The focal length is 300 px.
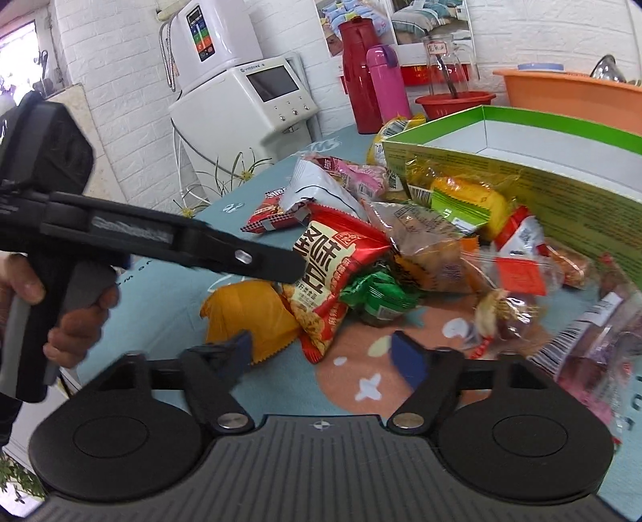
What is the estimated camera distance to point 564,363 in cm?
9.9

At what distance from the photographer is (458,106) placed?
0.48m

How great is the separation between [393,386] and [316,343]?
0.05m

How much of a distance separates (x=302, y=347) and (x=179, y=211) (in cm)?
103.6

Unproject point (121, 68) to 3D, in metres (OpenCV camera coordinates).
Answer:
(-0.731, -0.697, 0.722)

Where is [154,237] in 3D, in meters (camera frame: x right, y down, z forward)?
(-0.066, -0.009, 0.103)

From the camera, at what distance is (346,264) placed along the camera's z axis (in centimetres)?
17.2

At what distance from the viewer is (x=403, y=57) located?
59.3cm

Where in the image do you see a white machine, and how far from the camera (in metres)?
[256,100], 0.670 metres

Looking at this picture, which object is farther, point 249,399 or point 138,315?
point 138,315

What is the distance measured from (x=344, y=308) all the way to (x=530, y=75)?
44.0cm

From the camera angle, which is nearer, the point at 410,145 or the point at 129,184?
the point at 410,145

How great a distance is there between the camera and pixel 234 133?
767mm

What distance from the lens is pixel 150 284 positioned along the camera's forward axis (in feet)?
1.12

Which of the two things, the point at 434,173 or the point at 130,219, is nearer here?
the point at 130,219

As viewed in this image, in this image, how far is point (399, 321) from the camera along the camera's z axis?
0.18m

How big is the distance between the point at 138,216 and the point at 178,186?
3.528 ft

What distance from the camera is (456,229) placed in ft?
0.52
